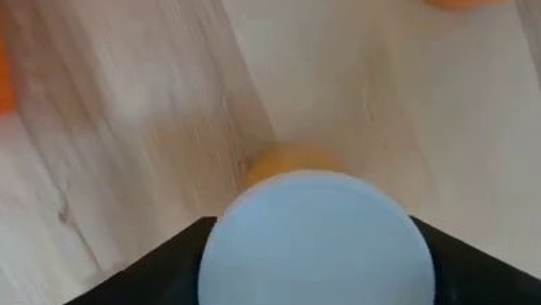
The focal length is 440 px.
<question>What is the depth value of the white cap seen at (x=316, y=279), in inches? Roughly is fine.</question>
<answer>The distance between the lens and the white cap seen at (x=316, y=279) is 3 inches.</answer>
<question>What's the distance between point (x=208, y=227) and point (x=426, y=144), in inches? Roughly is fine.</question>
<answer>The segment joining point (x=208, y=227) and point (x=426, y=144) has a length of 3 inches.</answer>
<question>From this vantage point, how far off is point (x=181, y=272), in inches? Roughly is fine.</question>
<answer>Judging by eye, point (x=181, y=272) is 3 inches from the camera.</answer>
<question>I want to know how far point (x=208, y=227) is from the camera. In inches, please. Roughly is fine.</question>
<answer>Judging by eye, point (x=208, y=227) is 4 inches from the camera.</answer>
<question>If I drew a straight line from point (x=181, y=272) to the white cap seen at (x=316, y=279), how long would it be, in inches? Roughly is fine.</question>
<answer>The actual distance between point (x=181, y=272) and the white cap seen at (x=316, y=279) is close to 1 inch.</answer>
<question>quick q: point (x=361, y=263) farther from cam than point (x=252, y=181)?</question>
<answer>no</answer>
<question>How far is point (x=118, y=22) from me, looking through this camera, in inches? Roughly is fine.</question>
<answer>The estimated depth of point (x=118, y=22) from the camera is 6 inches.</answer>
